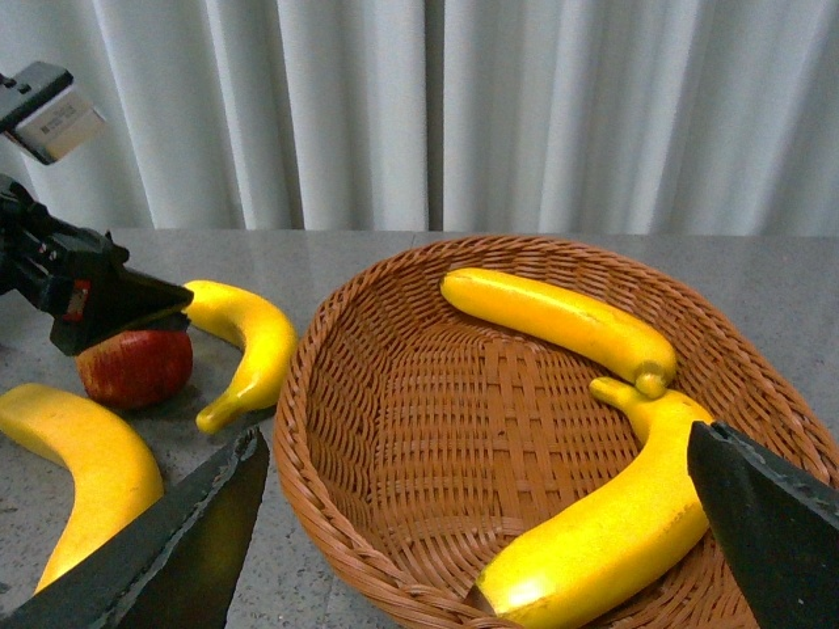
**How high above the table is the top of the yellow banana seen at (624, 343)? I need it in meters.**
0.053 meters

